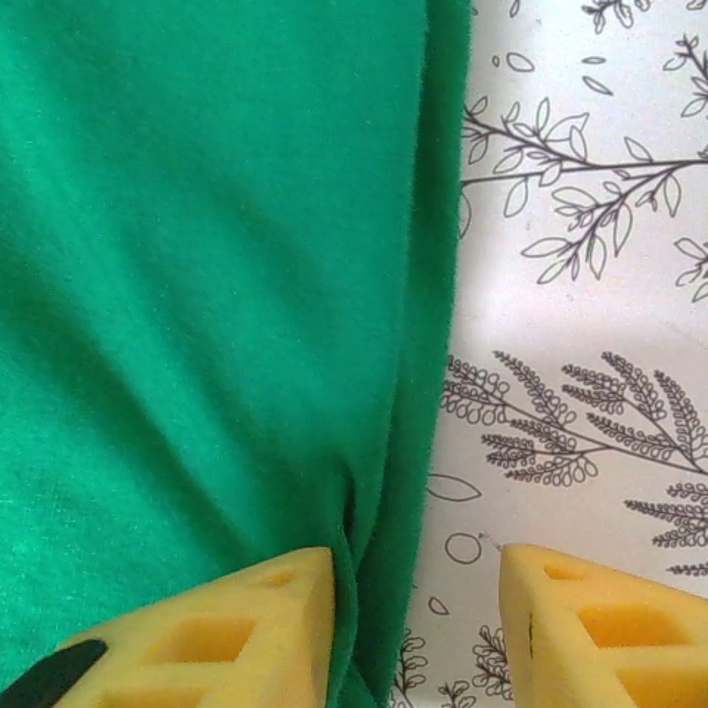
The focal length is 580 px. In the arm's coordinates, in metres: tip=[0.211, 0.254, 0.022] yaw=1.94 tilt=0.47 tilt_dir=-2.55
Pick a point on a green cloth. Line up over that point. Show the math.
Green cloth: pixel (198, 198)
Going straight down, the gripper lands at: (423, 554)
Offset right in the image ≈ -0.038 m
Offset up in the image ≈ 0.064 m
Image right, in the arm's axes = (cos(yaw), sin(yaw)) = (cos(1.94), sin(1.94)) = (-0.361, 0.933)
Image up, in the arm's axes = (-sin(yaw), cos(yaw)) = (-0.933, -0.361)
Move = offset right × image right + offset up × image up = -0.038 × (-0.361, 0.933) + 0.064 × (-0.933, -0.361) = (-0.046, -0.059) m
New position = tip + move = (0.211, 0.254) + (-0.046, -0.059) = (0.165, 0.195) m
Distance to move = √((-0.046)² + (-0.059)²) = 0.075 m
Lined up already (within 0.02 m)? 0.075 ≥ 0.02, so no
